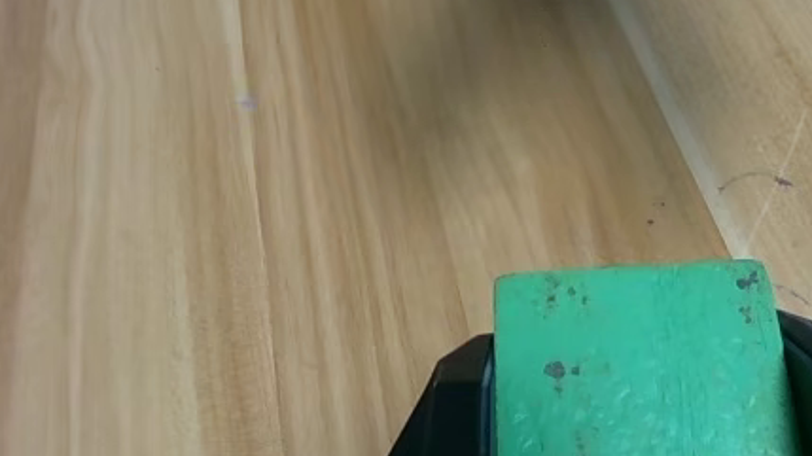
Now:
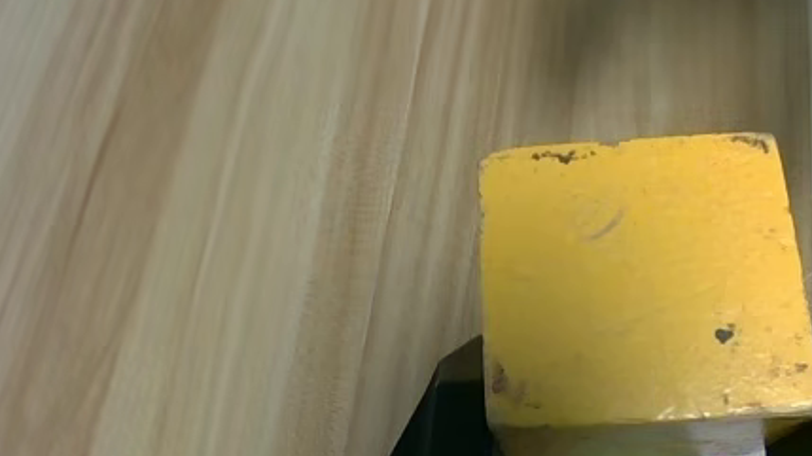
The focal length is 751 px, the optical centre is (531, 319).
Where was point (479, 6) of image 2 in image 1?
[305, 132]
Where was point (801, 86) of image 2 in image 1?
[648, 104]
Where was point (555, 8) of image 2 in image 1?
[383, 111]
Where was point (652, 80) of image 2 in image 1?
[503, 145]
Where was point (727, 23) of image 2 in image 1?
[556, 72]
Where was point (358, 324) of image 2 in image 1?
out of view
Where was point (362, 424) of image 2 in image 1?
out of view
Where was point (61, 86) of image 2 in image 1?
out of view
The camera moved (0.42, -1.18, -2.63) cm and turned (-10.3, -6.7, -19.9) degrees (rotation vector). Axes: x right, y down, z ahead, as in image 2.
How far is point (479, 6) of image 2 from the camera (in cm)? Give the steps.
Match in image 1: (305, 132)
Lens distortion: small
Corrected for the turn = (305, 132) rotated by (10.3, 6.7, 19.9) degrees = (488, -67)
Shift in y = -67 − 6 = -73 px
Pixels from centre = -67 − 319 = -386 px
Depth = (focal length × move down − pixels from centre × move ahead) / shift = (751 × (-1.18) − (-386) × (-2.63)) / (-73) = (-886.18 − 1015.18) / (-73) = -1901.36 / (-73) = 26.0 cm
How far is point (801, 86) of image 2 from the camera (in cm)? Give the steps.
Match in image 1: (648, 104)
Lens distortion: small
Corrected for the turn = (648, 104) rotated by (10.3, 6.7, 19.9) degrees = (848, 17)
Shift in y = 17 − 86 = -69 px
Pixels from centre = 17 − 319 = -302 px
Depth = (focal length × move down − pixels from centre × move ahead) / shift = (751 × (-1.18) − (-302) × (-2.63)) / (-69) = (-886.18 − 794.26) / (-69) = -1680.44 / (-69) = 24.4 cm
